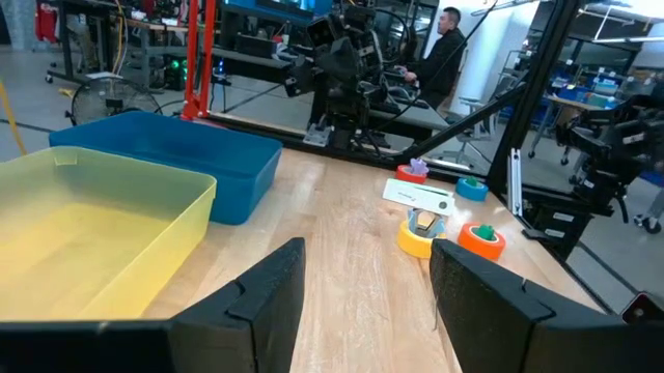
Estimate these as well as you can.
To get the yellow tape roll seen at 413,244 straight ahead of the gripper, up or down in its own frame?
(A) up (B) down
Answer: (B) down
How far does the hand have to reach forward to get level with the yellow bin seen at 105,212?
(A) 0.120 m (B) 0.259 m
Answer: (B) 0.259 m
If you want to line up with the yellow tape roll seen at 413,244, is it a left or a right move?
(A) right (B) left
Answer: (A) right
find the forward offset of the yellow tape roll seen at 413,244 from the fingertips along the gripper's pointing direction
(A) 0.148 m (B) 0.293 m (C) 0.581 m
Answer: (B) 0.293 m
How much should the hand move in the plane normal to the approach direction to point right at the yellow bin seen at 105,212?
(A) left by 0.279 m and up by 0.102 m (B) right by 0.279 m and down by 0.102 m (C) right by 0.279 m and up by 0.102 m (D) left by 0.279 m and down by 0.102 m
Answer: (D) left by 0.279 m and down by 0.102 m
